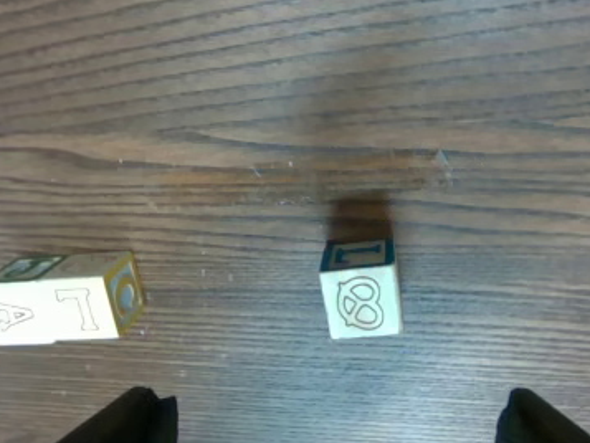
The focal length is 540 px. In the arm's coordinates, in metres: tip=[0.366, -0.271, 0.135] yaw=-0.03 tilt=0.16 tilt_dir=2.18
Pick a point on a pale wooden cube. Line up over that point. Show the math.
Pale wooden cube: pixel (57, 296)
Where the gripper would land: (348, 202)
Offset right in the picture ≈ -0.120 m
Offset up in the picture ≈ -0.038 m
Picture right, in the arm's axes = (cos(yaw), sin(yaw)) = (cos(-0.03), sin(-0.03)) = (1.000, -0.030)
Picture up, in the arm's axes = (-sin(yaw), cos(yaw)) = (0.030, 1.000)
Move = offset right × picture right + offset up × picture up = -0.120 × (1.000, -0.030) + (-0.038) × (0.030, 1.000) = (-0.121, -0.034) m
New position = tip + move = (0.366, -0.271) + (-0.121, -0.034) = (0.245, -0.305) m
Distance to move = √((-0.121)² + (-0.034)²) = 0.126 m
Already lined up (within 0.02 m)? 0.126 ≥ 0.02, so no
